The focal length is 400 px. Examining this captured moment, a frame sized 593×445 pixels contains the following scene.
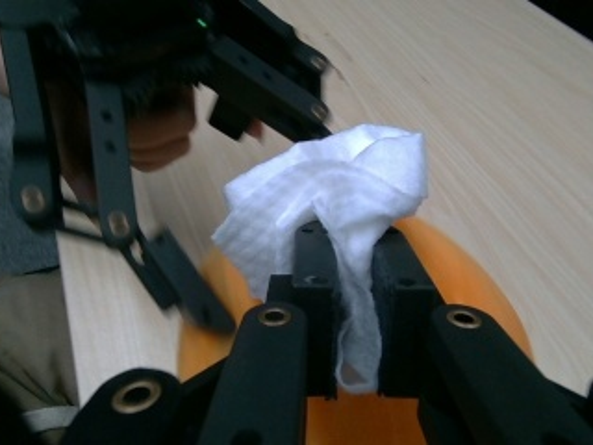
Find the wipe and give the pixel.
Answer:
(328, 186)

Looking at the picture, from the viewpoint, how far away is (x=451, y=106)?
37.7 cm

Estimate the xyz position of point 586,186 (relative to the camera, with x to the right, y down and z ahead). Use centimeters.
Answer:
(23.9, -3.0, 32.4)

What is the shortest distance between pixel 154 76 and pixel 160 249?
0.064 m

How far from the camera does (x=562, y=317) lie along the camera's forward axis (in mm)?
250

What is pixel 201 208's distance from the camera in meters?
0.285

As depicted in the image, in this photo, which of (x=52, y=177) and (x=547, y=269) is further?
(x=547, y=269)

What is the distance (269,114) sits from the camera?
15.8 centimetres

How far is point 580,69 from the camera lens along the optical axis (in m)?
0.436

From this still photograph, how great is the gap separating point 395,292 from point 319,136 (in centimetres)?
10.0

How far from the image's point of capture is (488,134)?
0.355 meters

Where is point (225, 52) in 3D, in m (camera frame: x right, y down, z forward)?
(-0.026, -0.062, 0.148)

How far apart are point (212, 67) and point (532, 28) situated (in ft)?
1.639

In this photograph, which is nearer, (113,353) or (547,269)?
(113,353)

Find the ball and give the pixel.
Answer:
[467, 279]

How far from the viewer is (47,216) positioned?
0.380 ft

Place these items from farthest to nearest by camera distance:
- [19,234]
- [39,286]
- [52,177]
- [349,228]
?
1. [19,234]
2. [39,286]
3. [52,177]
4. [349,228]

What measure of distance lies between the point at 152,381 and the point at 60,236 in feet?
0.796

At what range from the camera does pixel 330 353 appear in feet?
0.237
